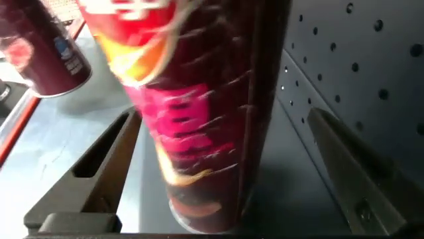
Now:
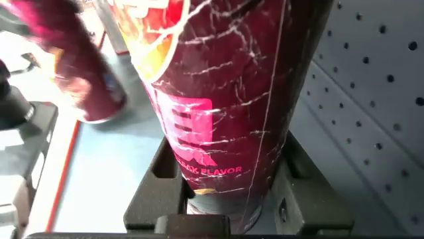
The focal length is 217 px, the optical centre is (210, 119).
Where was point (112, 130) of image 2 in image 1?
[70, 112]
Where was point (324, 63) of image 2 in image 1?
[295, 53]
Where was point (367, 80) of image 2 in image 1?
[333, 71]
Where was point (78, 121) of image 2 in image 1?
[36, 98]
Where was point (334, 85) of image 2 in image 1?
[304, 77]
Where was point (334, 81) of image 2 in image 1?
[304, 74]
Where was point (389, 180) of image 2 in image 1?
hidden
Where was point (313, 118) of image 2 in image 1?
[283, 115]
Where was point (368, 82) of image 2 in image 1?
[334, 73]
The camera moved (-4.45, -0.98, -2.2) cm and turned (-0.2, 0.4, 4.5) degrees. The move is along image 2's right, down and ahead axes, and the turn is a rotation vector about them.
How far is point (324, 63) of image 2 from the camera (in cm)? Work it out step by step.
Same point in image 1: (295, 53)
Lens distortion: small
Corrected for the turn = (295, 53) rotated by (0.2, -0.4, -4.5) degrees = (288, 46)
Disparity in x = 288 - 324 = -36 px
Pixels from centre = 288 - 210 = 78 px
Depth = (focal length × move right - pixels from centre × move ahead) / disparity = (217 × (-4.45) - 78 × (-2.2)) / (-36) = (-965.65 - (-171.6)) / (-36) = -794.05 / (-36) = 22.1 cm
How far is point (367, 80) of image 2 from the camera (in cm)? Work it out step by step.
Same point in image 1: (333, 71)
Lens distortion: small
Corrected for the turn = (333, 71) rotated by (0.2, -0.4, -4.5) degrees = (327, 61)
Disparity in x = 327 - 367 = -40 px
Pixels from centre = 327 - 210 = 117 px
Depth = (focal length × move right - pixels from centre × move ahead) / disparity = (217 × (-4.45) - 117 × (-2.2)) / (-40) = (-965.65 - (-257.4)) / (-40) = -708.25 / (-40) = 17.7 cm
